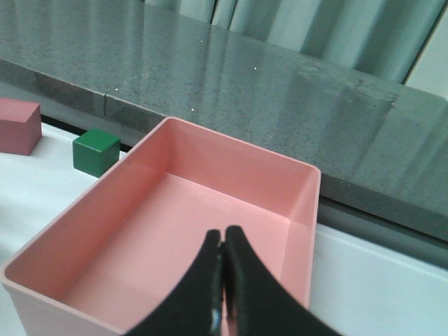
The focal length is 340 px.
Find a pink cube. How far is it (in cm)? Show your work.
Position in the image: (21, 129)
Opposite edges: (20, 154), (21, 101)
Span in pixels = √((21 − 20)² + (154 − 101)²) = 53 px
Real span ≈ 8.2 cm
Depth = focal length × real span / span in pixels = 340 × 8.2 / 53 = 52.6 cm
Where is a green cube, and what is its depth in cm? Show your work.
Position in the image: (96, 147)
Opposite edges: (86, 173), (102, 132)
Span in pixels = √((102 − 86)² + (173 − 132)²) = 44 px
Real span ≈ 6.7 cm
Depth = focal length × real span / span in pixels = 340 × 6.7 / 44 = 51.8 cm
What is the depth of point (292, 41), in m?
1.06
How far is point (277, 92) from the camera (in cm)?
73.5
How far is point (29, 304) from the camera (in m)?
0.27
